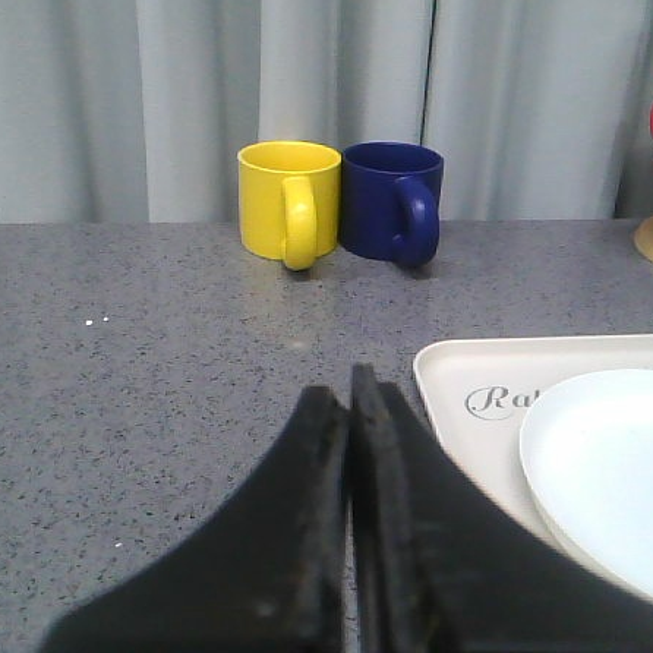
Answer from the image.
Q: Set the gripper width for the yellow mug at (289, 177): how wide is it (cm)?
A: I'd say 8.4 cm.
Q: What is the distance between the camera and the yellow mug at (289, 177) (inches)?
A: Estimated at 22.6 in.
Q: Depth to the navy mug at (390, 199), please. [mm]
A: 587 mm from the camera.
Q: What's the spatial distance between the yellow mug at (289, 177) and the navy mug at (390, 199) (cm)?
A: Just about 8.4 cm.
